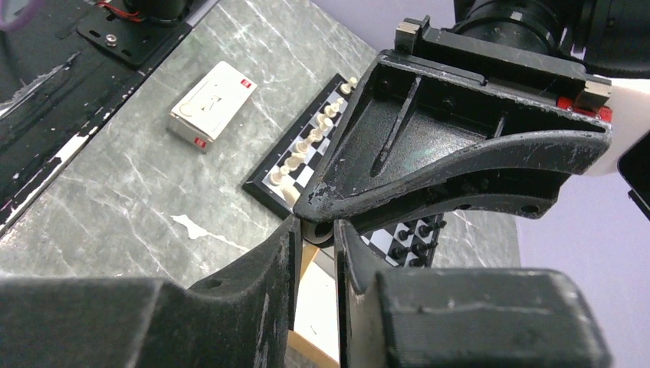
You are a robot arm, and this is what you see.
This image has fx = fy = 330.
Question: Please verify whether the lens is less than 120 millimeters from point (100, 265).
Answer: no

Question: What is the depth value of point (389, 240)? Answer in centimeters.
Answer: About 46.4 centimeters.

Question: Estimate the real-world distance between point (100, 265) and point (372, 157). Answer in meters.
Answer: I'd say 0.276 meters.

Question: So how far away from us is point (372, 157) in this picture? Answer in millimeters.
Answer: Its depth is about 144 millimeters.

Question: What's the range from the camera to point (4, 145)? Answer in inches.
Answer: Estimated at 11.3 inches.

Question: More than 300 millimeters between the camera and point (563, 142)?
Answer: no

